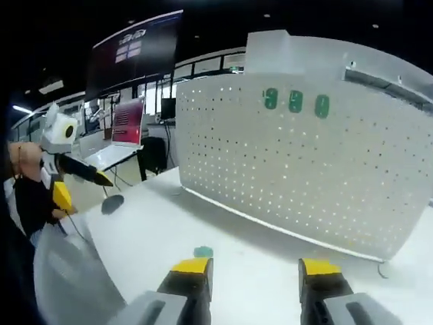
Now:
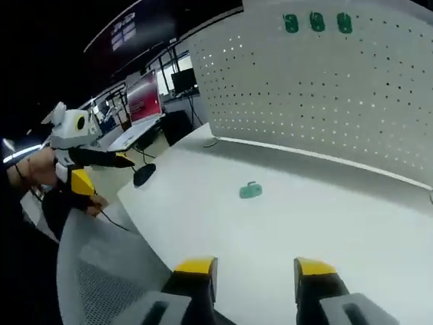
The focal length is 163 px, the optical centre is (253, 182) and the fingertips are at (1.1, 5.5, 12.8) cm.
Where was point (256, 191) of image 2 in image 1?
[207, 254]
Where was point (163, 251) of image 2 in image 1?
[119, 283]
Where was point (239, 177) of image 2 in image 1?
[194, 236]
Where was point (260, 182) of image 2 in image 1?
[212, 246]
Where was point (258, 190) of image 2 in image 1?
[209, 253]
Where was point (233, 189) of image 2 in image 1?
[187, 246]
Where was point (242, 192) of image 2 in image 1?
[196, 252]
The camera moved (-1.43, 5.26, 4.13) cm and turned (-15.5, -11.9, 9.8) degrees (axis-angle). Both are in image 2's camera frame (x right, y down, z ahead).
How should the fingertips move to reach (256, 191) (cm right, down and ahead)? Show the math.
In image 1: (207, 254)
Lens distortion: too large to triangulate
Depth ≈ 31.9 cm
Right of the camera = (x - centre x) * depth / focal length = (256 - 253) * 31.9 / 163 = 0.6 cm
Down from the camera = (y - centre y) * depth / focal length = (191 - 182) * 31.9 / 163 = 1.8 cm
Offset = (right, down, depth) - fingertips = (0.6, 1.8, 31.9) - (1.1, 5.5, 12.8) = (-0.5, -3.7, 19.1) cm
Would the fingertips close on that exact spot? no
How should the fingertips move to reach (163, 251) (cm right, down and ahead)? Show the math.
In image 1: (119, 283)
Lens distortion: too large to triangulate
Depth ≈ 24.9 cm
Right of the camera ≈ -16.8 cm
Down from the camera ≈ 12.8 cm
Offset = (right, down, depth) - fingertips = (-16.8, 12.8, 24.9) - (1.1, 5.5, 12.8) = (-17.9, 7.3, 12.1) cm
Would the fingertips close on that exact spot? no
